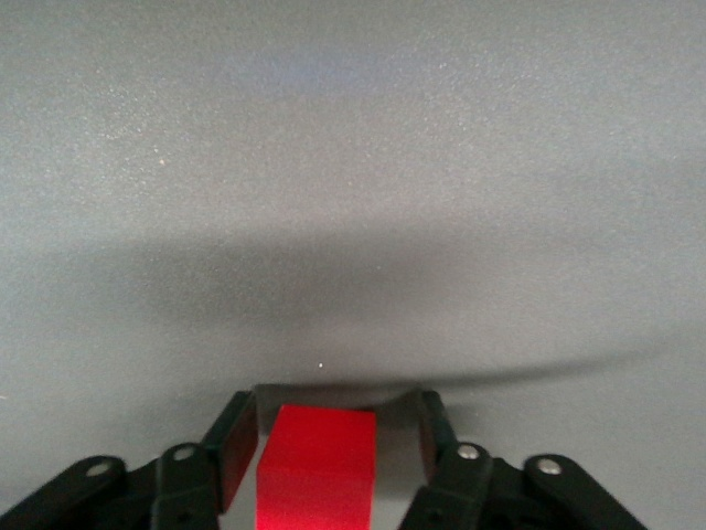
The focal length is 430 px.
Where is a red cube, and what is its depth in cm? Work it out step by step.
Location: (318, 464)
Opposite edges: (257, 466), (375, 471)
Size in the image = √((375 - 257)² + (471 - 466)²) = 118 px
True size ≈ 3.3 cm
Distance = focal length · true size / size in the image = 430 · 3.3 / 118 = 12.0 cm
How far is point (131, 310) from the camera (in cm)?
15.0
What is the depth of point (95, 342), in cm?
15.4
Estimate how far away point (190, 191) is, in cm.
14.1
